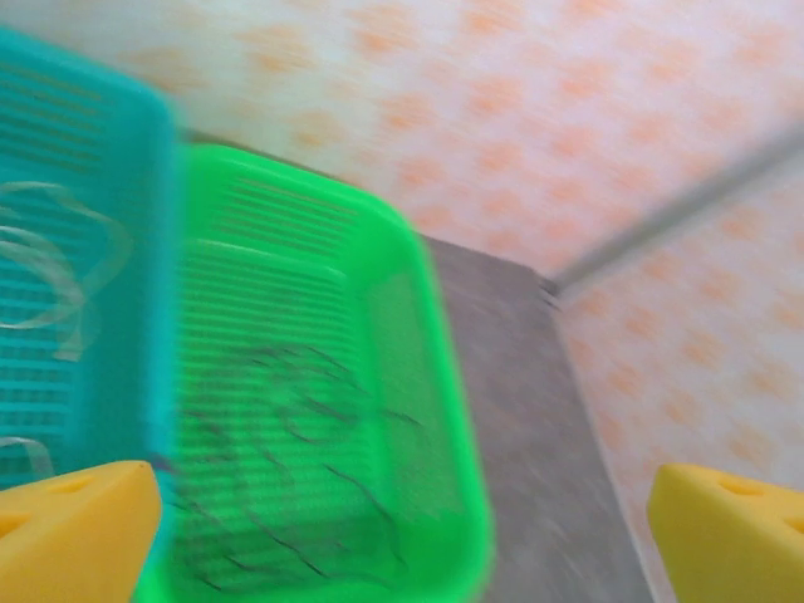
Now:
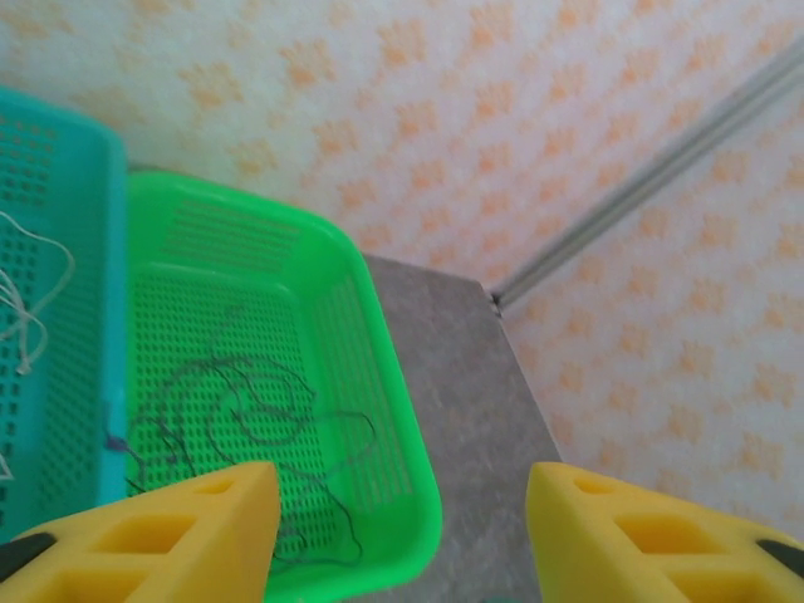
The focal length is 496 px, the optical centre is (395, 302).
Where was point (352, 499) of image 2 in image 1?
[395, 505]
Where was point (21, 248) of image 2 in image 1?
[67, 220]
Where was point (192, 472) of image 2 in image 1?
[238, 471]
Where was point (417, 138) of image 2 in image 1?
[492, 117]
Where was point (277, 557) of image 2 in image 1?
[313, 567]
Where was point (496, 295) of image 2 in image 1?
[551, 284]
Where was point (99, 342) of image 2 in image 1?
[147, 342]
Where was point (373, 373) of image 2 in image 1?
[427, 376]
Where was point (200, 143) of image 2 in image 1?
[258, 112]
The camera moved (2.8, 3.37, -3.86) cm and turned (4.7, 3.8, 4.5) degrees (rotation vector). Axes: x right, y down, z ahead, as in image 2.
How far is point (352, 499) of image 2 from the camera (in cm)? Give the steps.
In image 1: (395, 505)
Lens distortion: small
With the camera's turn undone = (395, 505) rotated by (-4.7, -3.8, -4.5) degrees = (380, 555)
Parallax in y = 555 - 499 = 56 px
Pixels from centre = 555 - 302 = 253 px
Depth = (focal length * move down - pixels from centre * move ahead) / parallax = (496 * 3.37 - 253 * (-3.86)) / 56 = (1671.52 - (-976.58)) / 56 = 2648.1 / 56 = 47.3 cm
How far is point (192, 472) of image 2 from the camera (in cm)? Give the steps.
In image 1: (238, 471)
Lens distortion: small
With the camera's turn undone = (238, 471) rotated by (-4.7, -3.8, -4.5) degrees = (211, 536)
Parallax in y = 536 - 472 = 64 px
Pixels from centre = 536 - 302 = 234 px
Depth = (focal length * move down - pixels from centre * move ahead) / parallax = (496 * 3.37 - 234 * (-3.86)) / 64 = (1671.52 - (-903.24)) / 64 = 2574.76 / 64 = 40.2 cm
